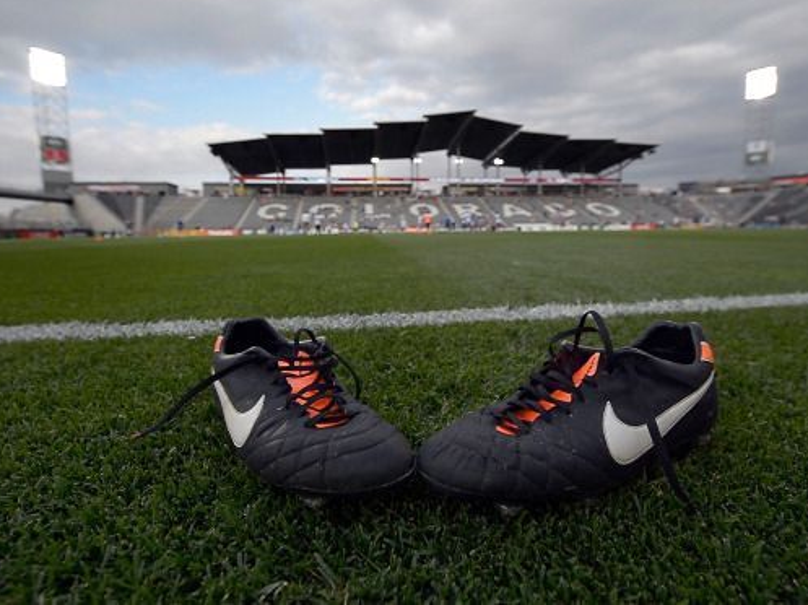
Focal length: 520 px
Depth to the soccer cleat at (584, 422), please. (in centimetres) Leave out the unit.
46.2

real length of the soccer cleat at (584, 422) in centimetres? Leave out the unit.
27.0

